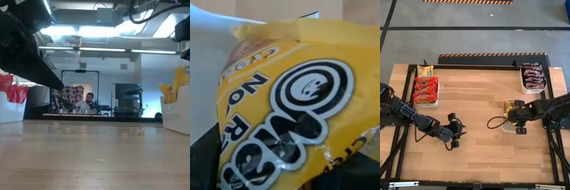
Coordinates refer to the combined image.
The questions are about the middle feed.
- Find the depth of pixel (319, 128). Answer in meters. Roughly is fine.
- Looks like 0.07 m.
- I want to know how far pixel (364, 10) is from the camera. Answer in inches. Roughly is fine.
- 9 in or so.
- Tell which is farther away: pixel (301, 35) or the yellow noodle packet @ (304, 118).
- I think pixel (301, 35).
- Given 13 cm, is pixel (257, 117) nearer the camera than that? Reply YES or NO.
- YES
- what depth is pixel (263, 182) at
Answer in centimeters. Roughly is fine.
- I'd say 6 cm.
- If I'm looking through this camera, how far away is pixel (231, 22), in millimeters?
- 181 mm from the camera.
